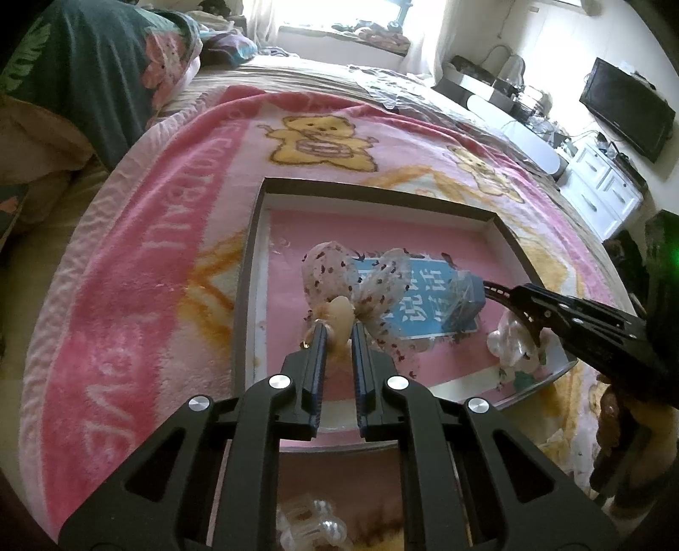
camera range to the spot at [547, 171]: 1249 millimeters
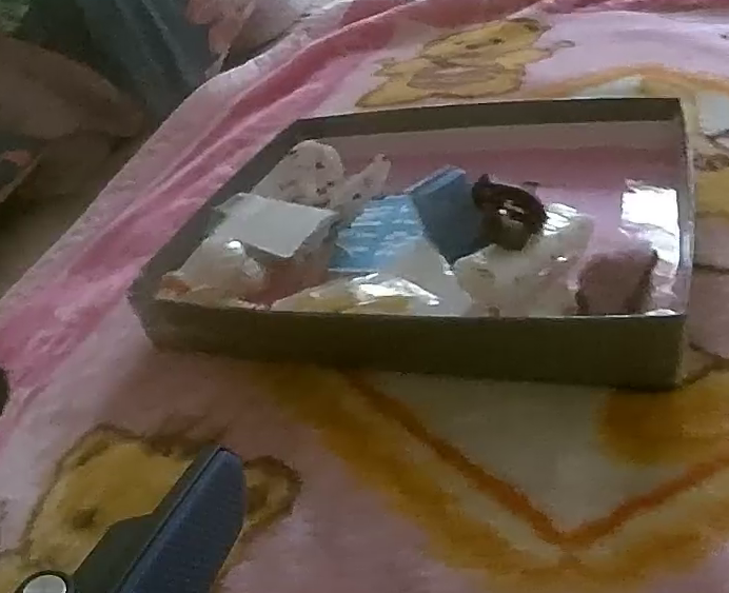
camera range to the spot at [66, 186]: 703 millimeters
